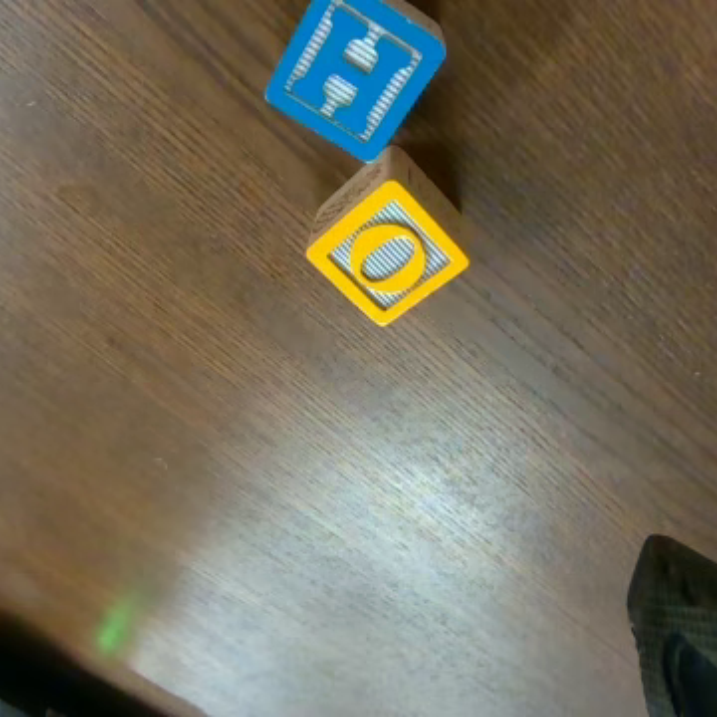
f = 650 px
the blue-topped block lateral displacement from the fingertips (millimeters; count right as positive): 21
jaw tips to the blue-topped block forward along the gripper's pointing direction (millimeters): 81
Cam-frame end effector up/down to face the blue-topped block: up
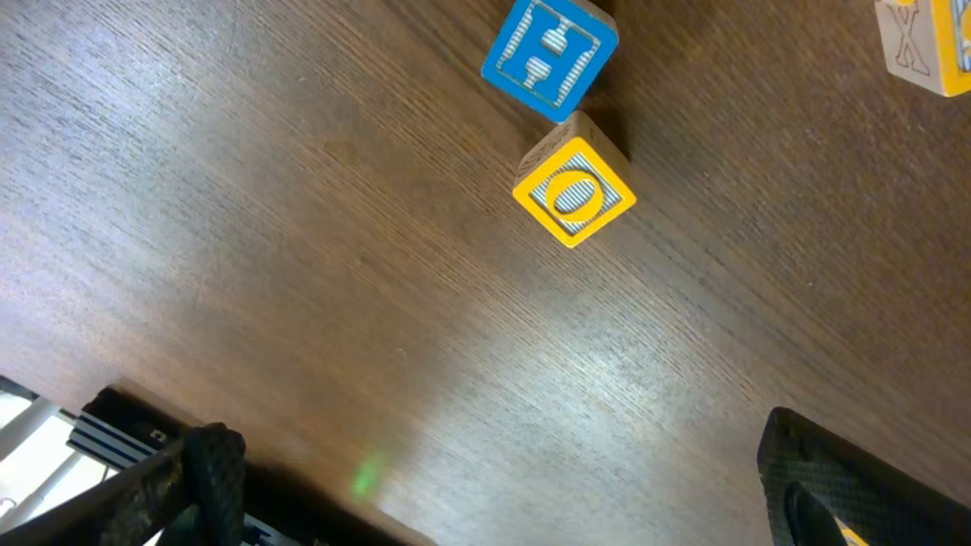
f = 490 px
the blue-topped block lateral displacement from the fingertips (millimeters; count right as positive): 21
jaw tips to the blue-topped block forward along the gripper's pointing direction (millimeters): 81
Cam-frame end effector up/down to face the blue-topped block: up
